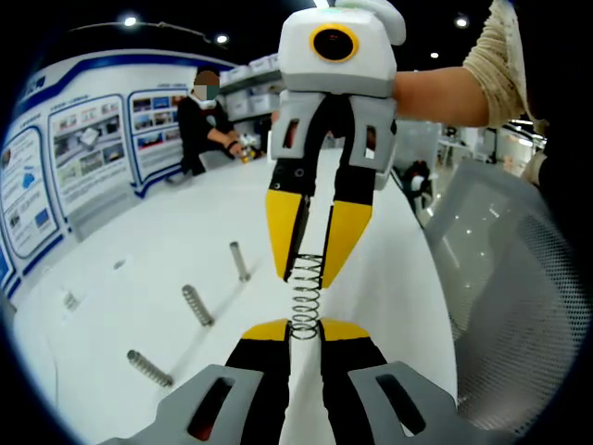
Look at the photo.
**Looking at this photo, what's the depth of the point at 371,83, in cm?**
10 centimetres.

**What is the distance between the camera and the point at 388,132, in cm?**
10 centimetres.

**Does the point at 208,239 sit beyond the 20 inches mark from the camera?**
No.

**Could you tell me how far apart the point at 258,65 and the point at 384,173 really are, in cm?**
278 centimetres.

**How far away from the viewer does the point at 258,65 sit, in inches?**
74 inches.

